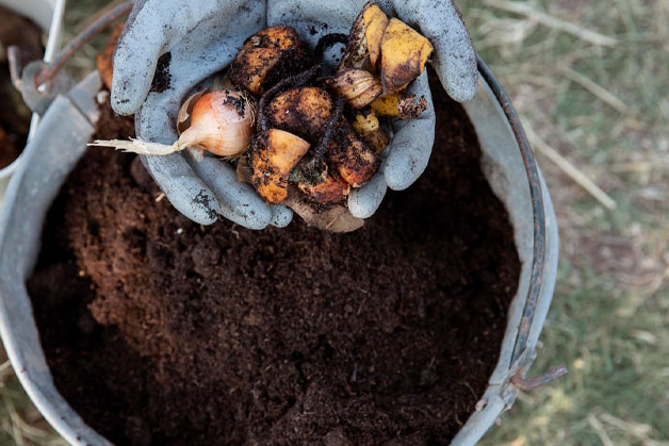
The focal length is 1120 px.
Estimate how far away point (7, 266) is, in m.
0.700
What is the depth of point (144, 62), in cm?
61.8
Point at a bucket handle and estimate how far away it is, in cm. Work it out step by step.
Pixel: (537, 243)
Opposite edges: (476, 54), (537, 386)
Apparent size = √((537 − 476)² + (386 − 54)²) = 338 px
Actual size ≈ 19.0 cm
Distance from the camera = focal length × actual size / apparent size = 1120 × 19.0 / 338 = 63.0 cm
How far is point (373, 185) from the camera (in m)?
0.639
